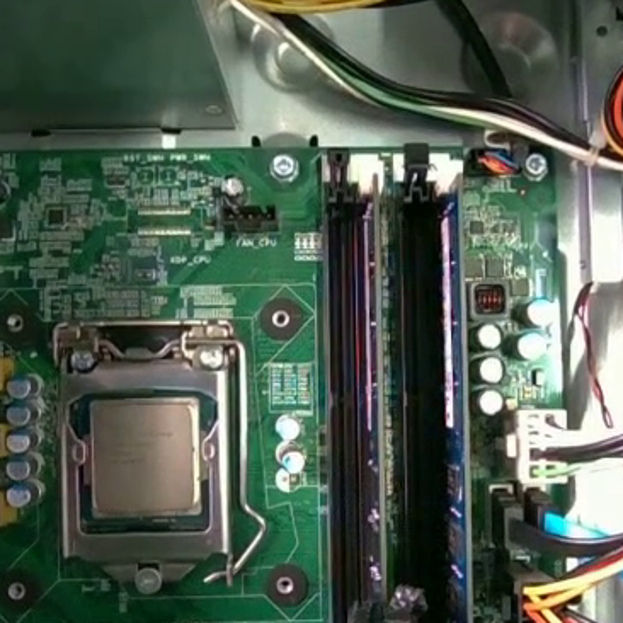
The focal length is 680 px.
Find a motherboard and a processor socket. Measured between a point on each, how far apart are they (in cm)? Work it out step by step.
Motherboard: at (128, 399), depth ~ 18.5 cm
Processor socket: at (143, 458), depth ~ 18.4 cm
Offset in the image plane ~ 1.7 cm
Depth offset = 18.5 - 18.4 = 0.1 cm
Total distance = sqrt(offset in the image plane**2 + depth offset**2) = sqrt(1.7**2 + 0.1**2) = 1.7 cm
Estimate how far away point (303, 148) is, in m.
0.194
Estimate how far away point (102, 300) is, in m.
0.191
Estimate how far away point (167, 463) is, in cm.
18.5
